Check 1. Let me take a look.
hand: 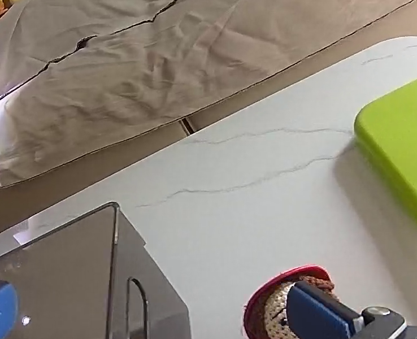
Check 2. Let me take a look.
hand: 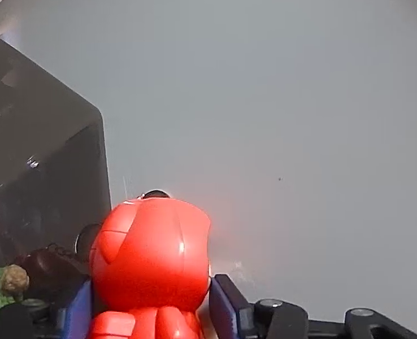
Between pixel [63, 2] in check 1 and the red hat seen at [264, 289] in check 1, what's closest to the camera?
Pretty sure it's the red hat seen at [264, 289] in check 1.
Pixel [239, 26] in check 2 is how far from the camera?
Pixel [239, 26] in check 2 sits about 22.2 centimetres away.
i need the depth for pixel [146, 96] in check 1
Around 104.8 centimetres.
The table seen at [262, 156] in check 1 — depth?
Looks like 55.8 centimetres.
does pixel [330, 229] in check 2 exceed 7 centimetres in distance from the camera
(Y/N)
Y.
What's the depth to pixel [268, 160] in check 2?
It's roughly 18.3 centimetres from the lens.
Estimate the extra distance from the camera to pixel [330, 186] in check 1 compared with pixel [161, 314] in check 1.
Pixel [330, 186] in check 1 is 13.2 centimetres farther back.
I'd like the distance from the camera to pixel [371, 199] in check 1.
Maybe 41.6 centimetres.
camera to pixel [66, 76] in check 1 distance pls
120.8 centimetres from the camera.
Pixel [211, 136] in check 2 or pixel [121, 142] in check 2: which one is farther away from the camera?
That's pixel [121, 142] in check 2.
